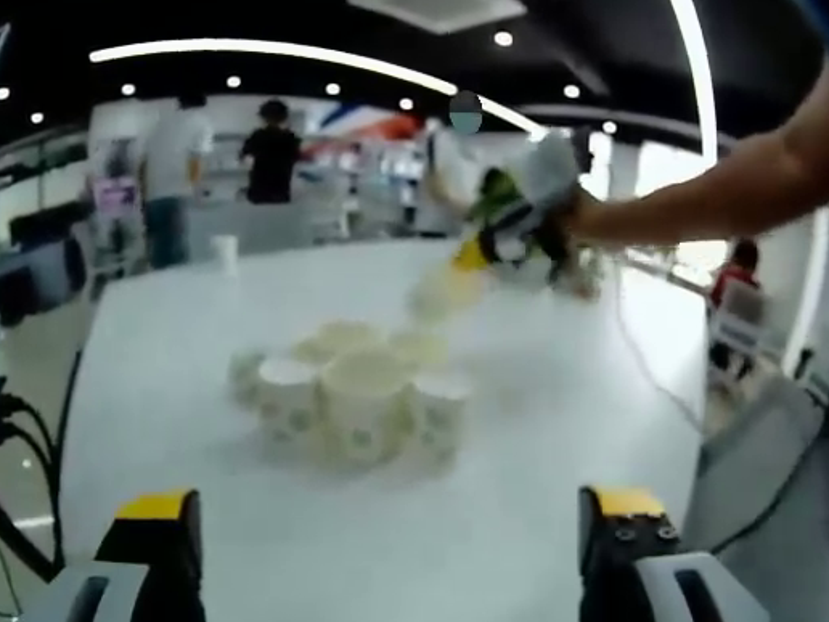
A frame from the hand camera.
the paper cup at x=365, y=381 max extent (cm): 10.3
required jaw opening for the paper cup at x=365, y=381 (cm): 6.2
